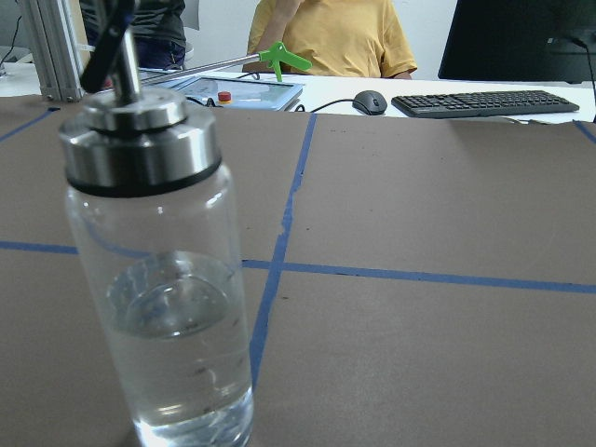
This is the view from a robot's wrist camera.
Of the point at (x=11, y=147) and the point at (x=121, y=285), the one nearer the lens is the point at (x=121, y=285).
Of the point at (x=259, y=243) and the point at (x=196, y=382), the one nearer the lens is the point at (x=196, y=382).
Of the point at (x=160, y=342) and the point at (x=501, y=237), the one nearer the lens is the point at (x=160, y=342).
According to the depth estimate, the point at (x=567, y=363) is 27 centimetres from the camera.
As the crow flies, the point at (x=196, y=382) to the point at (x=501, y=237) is 32 centimetres.
